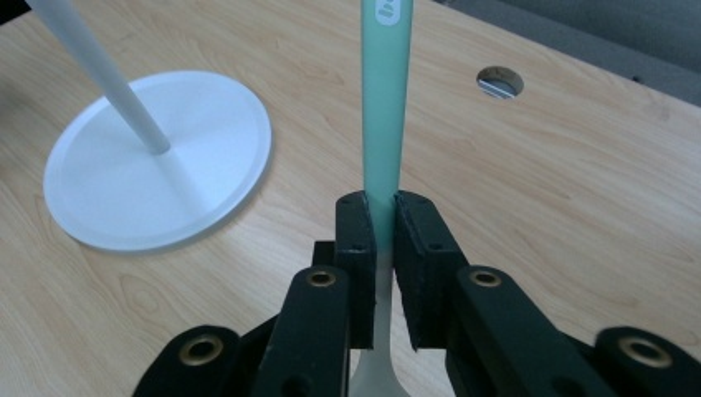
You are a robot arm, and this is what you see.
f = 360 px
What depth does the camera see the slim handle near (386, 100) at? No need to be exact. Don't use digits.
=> Eighty-six millimetres
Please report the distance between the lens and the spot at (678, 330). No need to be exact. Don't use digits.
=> Two hundred fifty-seven millimetres
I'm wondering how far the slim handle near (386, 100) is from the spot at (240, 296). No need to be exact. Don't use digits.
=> Two hundred thirty-two millimetres
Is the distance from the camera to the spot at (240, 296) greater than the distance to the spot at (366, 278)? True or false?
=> True
